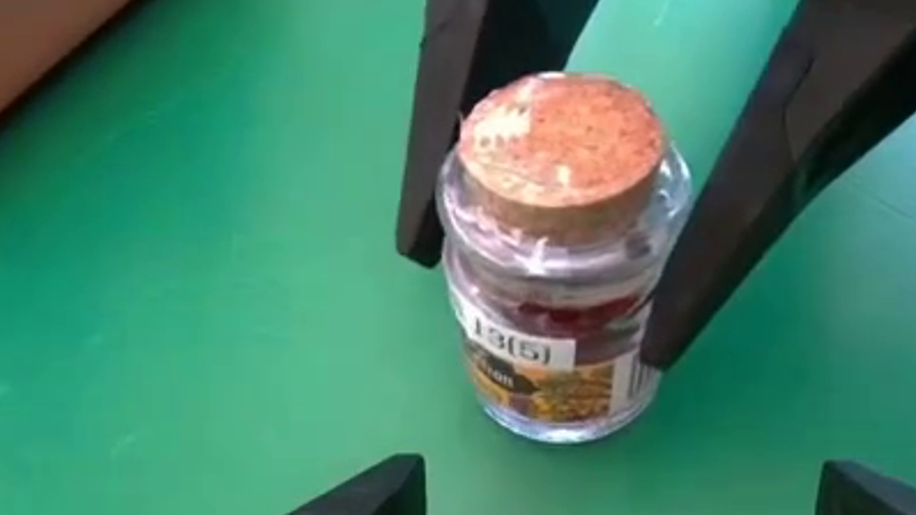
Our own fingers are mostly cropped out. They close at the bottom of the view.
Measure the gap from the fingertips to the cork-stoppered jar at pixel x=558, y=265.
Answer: 1.4in
